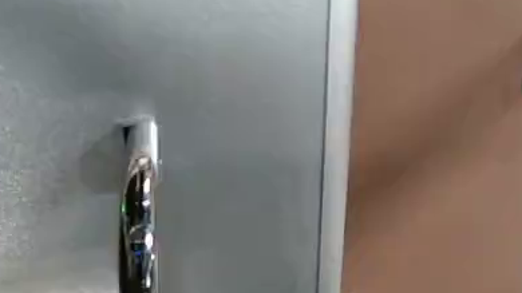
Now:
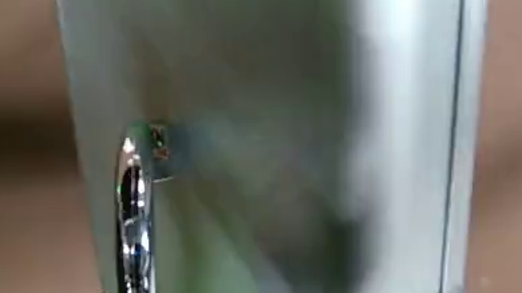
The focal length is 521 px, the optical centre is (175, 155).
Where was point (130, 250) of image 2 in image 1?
moved
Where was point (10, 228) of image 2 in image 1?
out of view
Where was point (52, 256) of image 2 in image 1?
out of view
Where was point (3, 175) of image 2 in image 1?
out of view
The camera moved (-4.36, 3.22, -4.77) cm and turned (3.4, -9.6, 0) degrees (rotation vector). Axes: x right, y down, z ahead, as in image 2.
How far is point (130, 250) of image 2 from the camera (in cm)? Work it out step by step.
Same point in image 1: it moved, so can't triangulate
Depth by eye ≈ 14.1 cm
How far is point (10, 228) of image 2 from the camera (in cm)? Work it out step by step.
Same point in image 1: out of view, so can't triangulate
Depth by eye ≈ 39.9 cm
